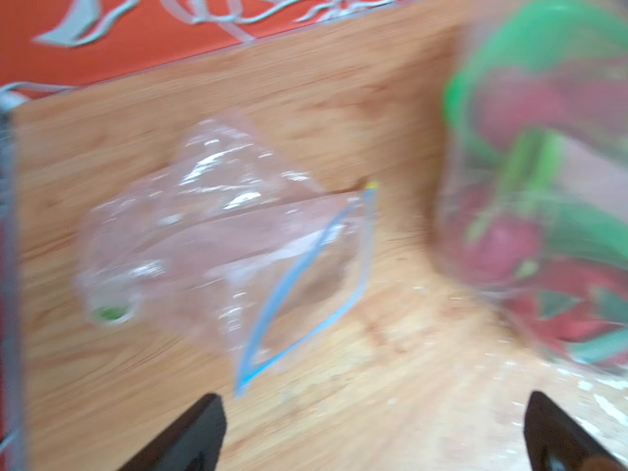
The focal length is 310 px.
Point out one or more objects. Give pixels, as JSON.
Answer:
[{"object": "bag", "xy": [519, 253]}]

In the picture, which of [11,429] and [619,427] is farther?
[11,429]

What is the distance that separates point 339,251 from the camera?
35.3 centimetres

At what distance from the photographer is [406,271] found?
335 mm

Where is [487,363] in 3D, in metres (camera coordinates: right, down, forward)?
(0.179, 0.124, 0.292)

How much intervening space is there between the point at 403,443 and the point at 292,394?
0.375 feet

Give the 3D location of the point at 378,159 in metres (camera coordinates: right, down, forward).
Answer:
(0.086, -0.092, 0.389)

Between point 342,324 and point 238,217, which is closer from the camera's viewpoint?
point 342,324

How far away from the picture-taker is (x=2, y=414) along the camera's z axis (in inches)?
13.62

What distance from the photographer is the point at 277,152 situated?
409mm

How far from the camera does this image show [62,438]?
12.86 inches

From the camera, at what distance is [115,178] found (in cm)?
42.1

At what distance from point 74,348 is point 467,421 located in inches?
15.46

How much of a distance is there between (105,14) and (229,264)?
0.319 m

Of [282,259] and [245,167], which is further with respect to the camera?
[245,167]

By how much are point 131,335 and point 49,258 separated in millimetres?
130

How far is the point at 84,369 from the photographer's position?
13.60 inches

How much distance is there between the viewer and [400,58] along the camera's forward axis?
44.7 centimetres
